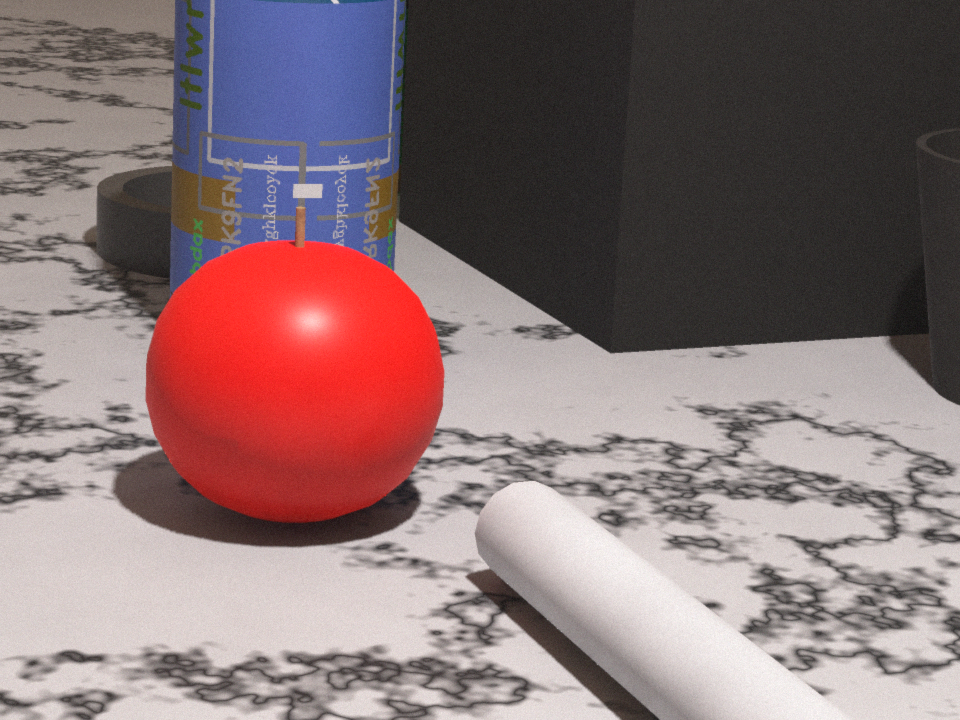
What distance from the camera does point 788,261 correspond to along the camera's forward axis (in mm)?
824

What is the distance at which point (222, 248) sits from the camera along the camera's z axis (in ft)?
2.53

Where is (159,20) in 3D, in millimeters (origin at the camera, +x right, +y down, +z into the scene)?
(-198, -209, 1494)

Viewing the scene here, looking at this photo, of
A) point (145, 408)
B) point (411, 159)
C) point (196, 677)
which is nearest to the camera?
point (196, 677)

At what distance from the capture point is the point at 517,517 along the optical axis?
578 mm

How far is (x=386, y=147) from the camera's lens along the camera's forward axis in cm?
77.8

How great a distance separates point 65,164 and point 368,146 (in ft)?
1.06

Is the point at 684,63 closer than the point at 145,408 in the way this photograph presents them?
No

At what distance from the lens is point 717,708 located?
1.587 ft

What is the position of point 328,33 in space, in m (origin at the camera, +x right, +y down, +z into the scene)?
(-0.047, -0.101, 0.750)

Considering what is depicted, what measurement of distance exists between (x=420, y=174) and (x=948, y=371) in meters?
0.27

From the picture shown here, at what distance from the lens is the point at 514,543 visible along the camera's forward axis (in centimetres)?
57.2

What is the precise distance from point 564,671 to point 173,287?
0.29 meters

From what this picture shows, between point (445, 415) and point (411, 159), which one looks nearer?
point (445, 415)

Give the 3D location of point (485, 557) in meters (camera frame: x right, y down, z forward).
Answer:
(0.001, 0.048, 0.590)

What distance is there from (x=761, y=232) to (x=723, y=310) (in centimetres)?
2.9

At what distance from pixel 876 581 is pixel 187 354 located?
18.2 centimetres

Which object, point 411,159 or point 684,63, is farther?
point 411,159

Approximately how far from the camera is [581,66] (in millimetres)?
815

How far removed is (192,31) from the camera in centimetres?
76.1

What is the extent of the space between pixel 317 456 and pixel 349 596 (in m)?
0.04

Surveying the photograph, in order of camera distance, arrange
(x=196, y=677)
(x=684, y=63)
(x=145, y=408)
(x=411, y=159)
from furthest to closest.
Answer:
(x=411, y=159) > (x=684, y=63) > (x=145, y=408) > (x=196, y=677)

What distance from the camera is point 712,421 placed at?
738mm
